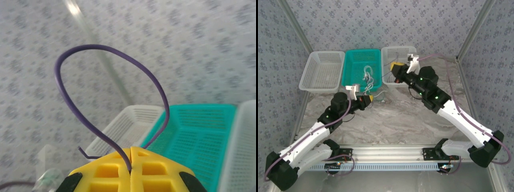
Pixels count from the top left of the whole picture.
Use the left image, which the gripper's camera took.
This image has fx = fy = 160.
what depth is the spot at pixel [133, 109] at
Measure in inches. About 33.1 inches
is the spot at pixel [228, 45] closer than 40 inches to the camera Yes
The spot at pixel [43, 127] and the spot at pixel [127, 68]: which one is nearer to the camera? The spot at pixel [43, 127]
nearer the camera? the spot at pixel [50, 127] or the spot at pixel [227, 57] The spot at pixel [227, 57]
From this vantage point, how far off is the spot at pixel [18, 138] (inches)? About 22.8 inches
